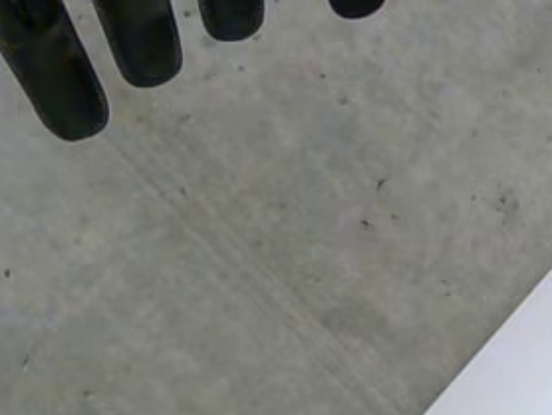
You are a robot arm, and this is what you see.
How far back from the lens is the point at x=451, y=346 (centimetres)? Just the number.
67.0
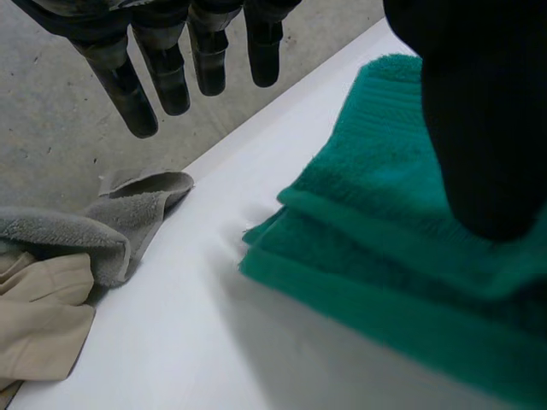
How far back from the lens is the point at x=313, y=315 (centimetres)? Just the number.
15.1
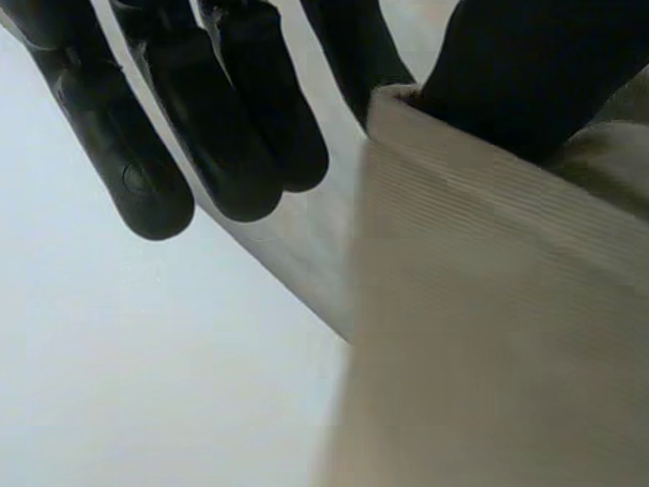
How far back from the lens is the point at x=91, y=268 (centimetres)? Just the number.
52.0
